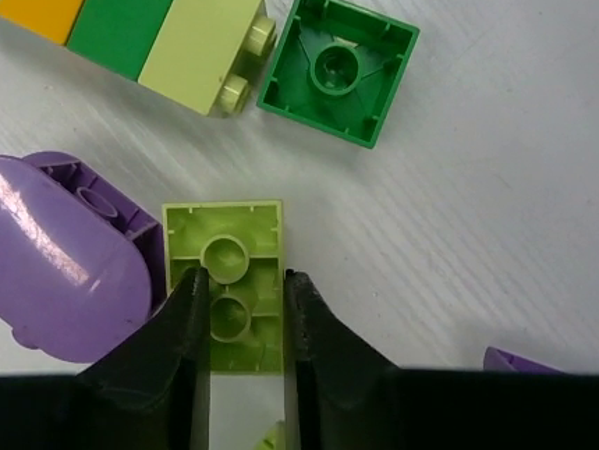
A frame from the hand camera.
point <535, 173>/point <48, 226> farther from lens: point <535, 173>
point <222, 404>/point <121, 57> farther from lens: point <222, 404>
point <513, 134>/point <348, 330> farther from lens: point <513, 134>
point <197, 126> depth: 16 centimetres
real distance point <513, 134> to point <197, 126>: 9 centimetres
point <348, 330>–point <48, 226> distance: 8 centimetres
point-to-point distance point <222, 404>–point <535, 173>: 12 centimetres
